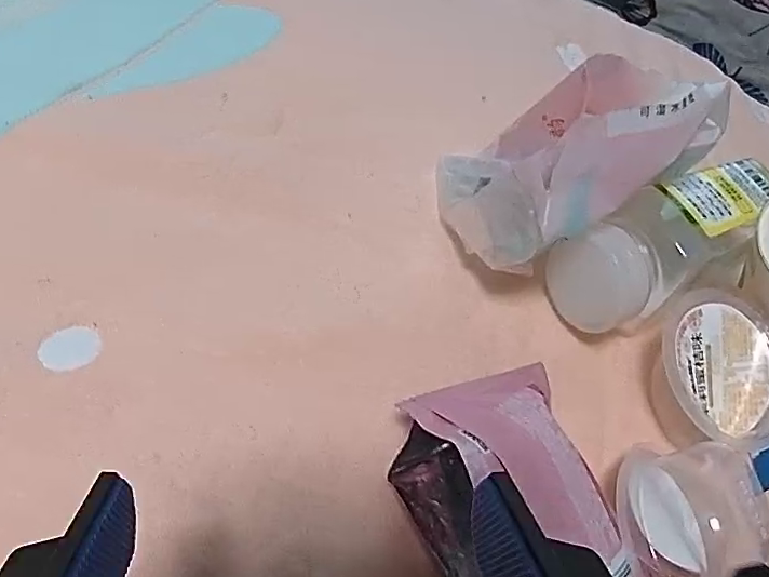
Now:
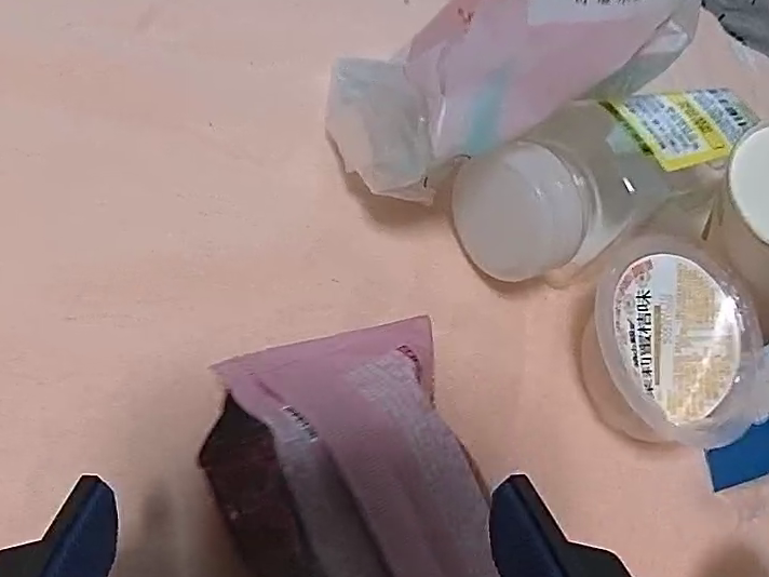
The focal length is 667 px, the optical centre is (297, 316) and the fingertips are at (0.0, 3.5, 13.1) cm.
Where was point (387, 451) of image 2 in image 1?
[536, 460]
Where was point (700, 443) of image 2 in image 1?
[748, 450]
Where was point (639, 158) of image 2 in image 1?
[687, 226]
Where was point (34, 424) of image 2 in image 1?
[250, 460]
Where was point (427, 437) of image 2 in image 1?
[560, 450]
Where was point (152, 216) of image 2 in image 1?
[320, 292]
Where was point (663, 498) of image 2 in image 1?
[723, 498]
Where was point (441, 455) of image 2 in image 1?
[571, 463]
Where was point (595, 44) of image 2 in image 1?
[655, 146]
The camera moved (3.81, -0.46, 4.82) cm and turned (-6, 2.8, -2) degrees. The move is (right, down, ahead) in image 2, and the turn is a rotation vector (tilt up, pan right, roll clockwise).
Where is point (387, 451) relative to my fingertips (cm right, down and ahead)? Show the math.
In image 1: (536, 460)
Lens distortion: too large to triangulate
Estimated depth ≈ 13.5 cm
Right of the camera = (x - centre x) × depth / focal length = (387 - 297) × 13.5 / 667 = 1.8 cm
Down from the camera = (y - centre y) × depth / focal length = (451 - 316) × 13.5 / 667 = 2.7 cm
Offset = (right, down, depth) - fingertips = (1.8, 2.7, 13.5) - (0.0, 3.5, 13.1) = (1.8, -0.8, 0.4) cm
Between the fingers? maybe
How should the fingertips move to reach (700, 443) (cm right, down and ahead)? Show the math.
In image 1: (748, 450)
Lens distortion: too large to triangulate
Estimated depth ≈ 18.2 cm
Right of the camera ≈ 12.8 cm
Down from the camera ≈ 4.1 cm
Offset = (right, down, depth) - fingertips = (12.8, 4.1, 18.2) - (0.0, 3.5, 13.1) = (12.8, 0.6, 5.1) cm
Between the fingers? no
